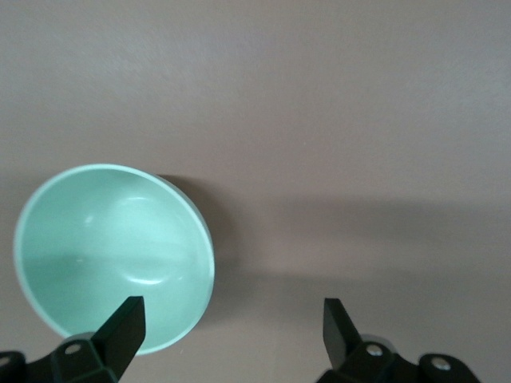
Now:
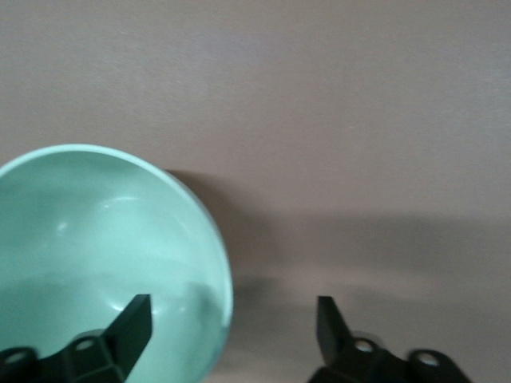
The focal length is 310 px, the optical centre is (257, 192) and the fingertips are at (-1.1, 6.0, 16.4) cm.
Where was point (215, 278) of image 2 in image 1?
[203, 257]
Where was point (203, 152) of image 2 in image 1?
[194, 162]
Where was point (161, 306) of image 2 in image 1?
[164, 277]
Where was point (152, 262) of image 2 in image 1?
[157, 245]
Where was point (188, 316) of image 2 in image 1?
[185, 283]
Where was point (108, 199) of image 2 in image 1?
[122, 199]
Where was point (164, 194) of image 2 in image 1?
[165, 195]
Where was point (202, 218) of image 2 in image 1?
[194, 213]
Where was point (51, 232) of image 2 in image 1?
[80, 224]
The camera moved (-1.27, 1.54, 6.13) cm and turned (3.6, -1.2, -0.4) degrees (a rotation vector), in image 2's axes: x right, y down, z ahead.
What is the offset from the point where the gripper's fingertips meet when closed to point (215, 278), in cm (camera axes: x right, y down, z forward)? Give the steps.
Same point in image 1: (203, 257)
Lens distortion: small
With the camera's turn undone = (203, 257) rotated by (-3.6, 1.2, 0.4) degrees = (208, 277)
Parallax in x = 208 − 215 = -7 px, too small to triangulate
Depth by eye ≈ 18.0 cm
Right of the camera = (x − centre x) × depth / focal length = (215 − 257) × 18.0 / 310 = -2.4 cm
Down from the camera = (y − centre y) × depth / focal length = (278 − 192) × 18.0 / 310 = 5.0 cm
From the fingertips = (right, down, depth) − fingertips = (-2.4, 5.0, 18.0) − (-1.1, 6.0, 16.4) = (-1.3, -1.0, 1.6) cm
Between the fingers? no
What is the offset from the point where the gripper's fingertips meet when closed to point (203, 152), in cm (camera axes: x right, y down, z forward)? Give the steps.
Same point in image 1: (194, 162)
Lens distortion: small
With the camera's turn undone = (194, 162) rotated by (-3.6, 1.2, 0.4) degrees = (201, 181)
Parallax in y = 181 − 152 = 29 px
Pixels from centre = 181 − 192 = -11 px
Depth = (focal length × move down − pixels from centre × move ahead) / parallax = (310 × 1.54 − (-11) × 6.13) / 29 = (477.4 − (-67.43)) / 29 = 544.83 / 29 = 18.8 cm
Right of the camera = (x − centre x) × depth / focal length = (203 − 257) × 18.8 / 310 = -3.3 cm
Down from the camera = (y − centre y) × depth / focal length = (152 − 192) × 18.8 / 310 = -2.4 cm
From the fingertips = (right, down, depth) − fingertips = (-3.3, -2.4, 18.8) − (-1.1, 6.0, 16.4) = (-2.2, -8.4, 2.4) cm
Between the fingers? no
